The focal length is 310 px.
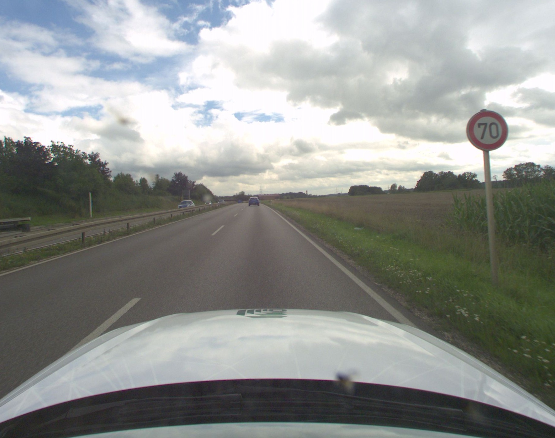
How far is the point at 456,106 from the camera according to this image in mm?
4823

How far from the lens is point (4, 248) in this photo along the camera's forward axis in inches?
282

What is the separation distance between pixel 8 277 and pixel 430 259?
8.81 meters

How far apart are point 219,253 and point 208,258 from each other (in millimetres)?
641

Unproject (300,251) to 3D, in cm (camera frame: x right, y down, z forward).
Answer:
(58, 85, 849)

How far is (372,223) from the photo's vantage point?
1523 centimetres

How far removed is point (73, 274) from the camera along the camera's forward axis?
6.34 meters

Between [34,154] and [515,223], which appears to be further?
[34,154]

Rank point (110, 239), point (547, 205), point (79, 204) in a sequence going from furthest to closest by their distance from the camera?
point (79, 204)
point (110, 239)
point (547, 205)

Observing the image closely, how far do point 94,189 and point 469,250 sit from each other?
164 feet

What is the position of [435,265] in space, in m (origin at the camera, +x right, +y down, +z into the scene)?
(2.73, 0.79, 5.66)

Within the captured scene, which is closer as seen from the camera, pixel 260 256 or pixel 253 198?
pixel 260 256

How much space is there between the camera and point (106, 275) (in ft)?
19.9

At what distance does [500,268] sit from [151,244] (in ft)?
31.7

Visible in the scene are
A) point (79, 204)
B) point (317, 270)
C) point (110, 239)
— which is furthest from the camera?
point (79, 204)

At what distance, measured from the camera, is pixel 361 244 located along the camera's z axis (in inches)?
340

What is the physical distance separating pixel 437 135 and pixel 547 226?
6.00 metres

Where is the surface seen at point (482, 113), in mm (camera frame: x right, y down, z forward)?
(3098, -1591, 4761)

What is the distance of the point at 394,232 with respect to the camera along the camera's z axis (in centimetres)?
1215

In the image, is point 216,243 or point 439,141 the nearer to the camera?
point 439,141

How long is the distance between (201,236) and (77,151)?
36.2 metres

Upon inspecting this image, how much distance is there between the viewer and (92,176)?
39.6 metres

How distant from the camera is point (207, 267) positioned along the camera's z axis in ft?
22.2
